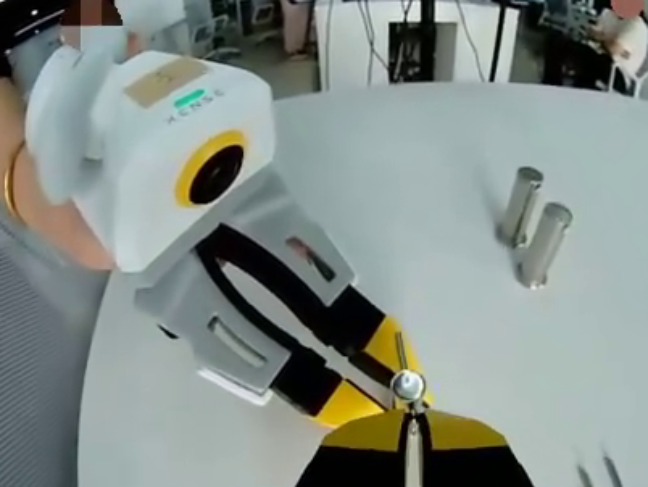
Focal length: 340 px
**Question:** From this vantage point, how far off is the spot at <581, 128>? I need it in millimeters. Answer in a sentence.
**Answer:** The depth of the spot at <581, 128> is 367 millimeters.

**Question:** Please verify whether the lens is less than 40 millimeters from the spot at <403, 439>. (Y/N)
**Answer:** N

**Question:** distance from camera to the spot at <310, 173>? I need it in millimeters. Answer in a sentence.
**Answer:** Seen from the camera, the spot at <310, 173> lies at a depth of 340 millimeters.

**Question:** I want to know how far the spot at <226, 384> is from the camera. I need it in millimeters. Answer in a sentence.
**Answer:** In this image, the depth of the spot at <226, 384> is roughly 121 millimeters.

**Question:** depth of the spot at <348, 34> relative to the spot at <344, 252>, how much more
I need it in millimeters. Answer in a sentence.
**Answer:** The range offset of the spot at <348, 34> beyond the spot at <344, 252> is 1377 millimeters.

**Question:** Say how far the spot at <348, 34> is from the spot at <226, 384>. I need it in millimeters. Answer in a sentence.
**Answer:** Measured point to point, the spot at <348, 34> and the spot at <226, 384> are 1938 millimeters apart.

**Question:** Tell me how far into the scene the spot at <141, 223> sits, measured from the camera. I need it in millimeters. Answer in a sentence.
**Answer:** In this image, the depth of the spot at <141, 223> is roughly 86 millimeters.

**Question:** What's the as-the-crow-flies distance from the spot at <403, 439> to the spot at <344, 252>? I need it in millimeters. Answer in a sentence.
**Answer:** A straight line from the spot at <403, 439> to the spot at <344, 252> would be 182 millimeters long.

